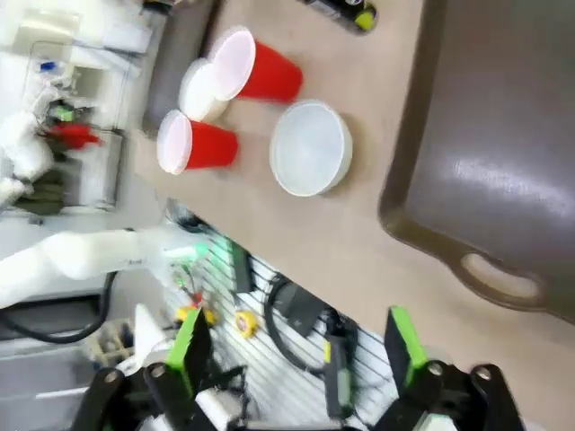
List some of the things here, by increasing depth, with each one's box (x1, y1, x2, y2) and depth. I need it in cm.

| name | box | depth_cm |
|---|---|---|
| brown tray | [379, 0, 575, 322] | 27.8 |
| red cup | [210, 27, 303, 103] | 36.7 |
| white bowl | [270, 101, 353, 197] | 42.4 |
| red cup | [157, 110, 239, 175] | 46.8 |
| white bowl | [179, 58, 228, 123] | 55.2 |
| yellow tape measure | [235, 311, 259, 339] | 74.2 |
| yellow tape measure | [175, 306, 218, 327] | 85.5 |

